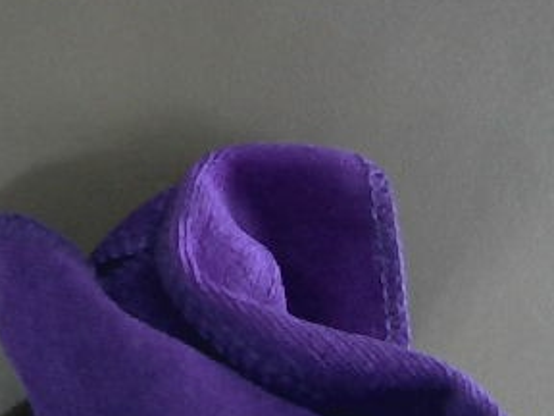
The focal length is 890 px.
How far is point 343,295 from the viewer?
0.688 feet

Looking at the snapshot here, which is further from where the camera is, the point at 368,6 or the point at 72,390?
the point at 368,6

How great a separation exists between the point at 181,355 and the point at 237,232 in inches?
1.33

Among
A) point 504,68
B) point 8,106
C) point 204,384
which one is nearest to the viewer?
point 204,384

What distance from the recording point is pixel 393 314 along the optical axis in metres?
0.208

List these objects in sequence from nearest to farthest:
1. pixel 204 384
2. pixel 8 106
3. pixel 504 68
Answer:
pixel 204 384
pixel 8 106
pixel 504 68

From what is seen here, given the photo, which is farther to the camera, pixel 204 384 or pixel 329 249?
pixel 329 249

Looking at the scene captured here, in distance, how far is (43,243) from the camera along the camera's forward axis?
7.44 inches

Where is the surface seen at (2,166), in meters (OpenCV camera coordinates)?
(-0.064, -0.010, 0.206)

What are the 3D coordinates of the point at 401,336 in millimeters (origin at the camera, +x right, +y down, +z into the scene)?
(29, 30, 209)

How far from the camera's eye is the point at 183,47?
208 mm

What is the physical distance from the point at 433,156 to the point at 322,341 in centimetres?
7.2

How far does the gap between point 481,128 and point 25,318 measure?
0.120 metres

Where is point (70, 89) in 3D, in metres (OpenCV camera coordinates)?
(-0.048, -0.028, 0.205)

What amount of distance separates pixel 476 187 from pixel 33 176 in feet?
0.363

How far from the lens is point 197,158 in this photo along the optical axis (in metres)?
0.215

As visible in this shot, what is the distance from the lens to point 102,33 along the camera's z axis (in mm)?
204

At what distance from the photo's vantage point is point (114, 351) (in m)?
0.174

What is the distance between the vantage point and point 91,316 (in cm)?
17.7

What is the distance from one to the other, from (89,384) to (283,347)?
3.8 cm

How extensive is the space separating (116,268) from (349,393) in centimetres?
6.0

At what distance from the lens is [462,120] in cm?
22.5
